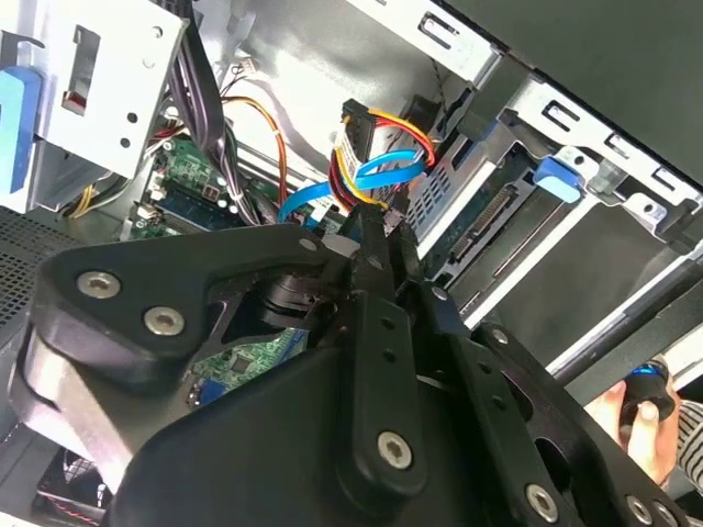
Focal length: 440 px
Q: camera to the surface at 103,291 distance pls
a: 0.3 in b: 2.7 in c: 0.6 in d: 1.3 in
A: b
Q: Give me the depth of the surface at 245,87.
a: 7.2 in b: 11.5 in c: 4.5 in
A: b
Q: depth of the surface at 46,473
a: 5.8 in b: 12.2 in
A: b
